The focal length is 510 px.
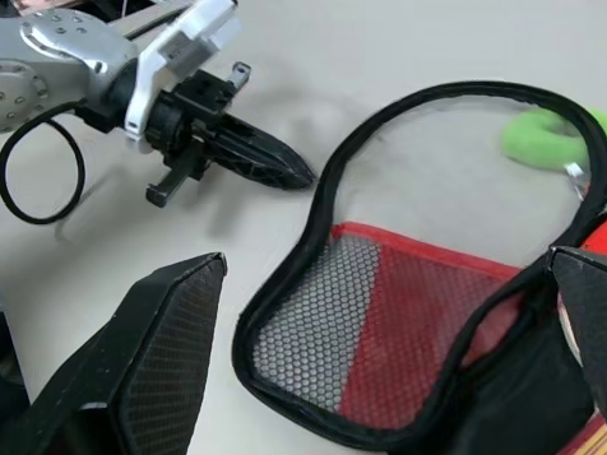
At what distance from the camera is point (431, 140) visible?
36.3cm

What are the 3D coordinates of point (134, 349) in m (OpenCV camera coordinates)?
(-0.022, 0.016, 0.068)

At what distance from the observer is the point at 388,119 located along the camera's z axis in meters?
0.377

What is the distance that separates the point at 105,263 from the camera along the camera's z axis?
336 millimetres

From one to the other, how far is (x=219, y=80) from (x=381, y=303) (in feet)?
0.600

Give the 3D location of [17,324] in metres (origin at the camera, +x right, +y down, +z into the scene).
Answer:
(-0.174, 0.059, 0.314)

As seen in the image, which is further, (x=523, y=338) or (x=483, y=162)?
(x=483, y=162)

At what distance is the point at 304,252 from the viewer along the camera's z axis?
30.2cm

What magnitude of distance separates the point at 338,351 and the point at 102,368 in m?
0.208

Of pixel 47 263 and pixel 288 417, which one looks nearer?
pixel 288 417

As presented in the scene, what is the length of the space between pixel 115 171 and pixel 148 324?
350mm

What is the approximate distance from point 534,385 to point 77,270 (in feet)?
0.921

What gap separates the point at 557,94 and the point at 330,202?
173 mm

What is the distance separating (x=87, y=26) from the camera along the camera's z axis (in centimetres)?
33.8

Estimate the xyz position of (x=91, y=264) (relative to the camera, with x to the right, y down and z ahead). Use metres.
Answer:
(-0.139, 0.024, 0.337)

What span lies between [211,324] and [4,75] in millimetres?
263

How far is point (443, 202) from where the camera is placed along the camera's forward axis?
0.323m

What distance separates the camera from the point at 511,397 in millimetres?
225

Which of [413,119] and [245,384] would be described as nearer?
[245,384]

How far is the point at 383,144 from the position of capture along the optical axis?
368mm

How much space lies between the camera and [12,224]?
0.370m
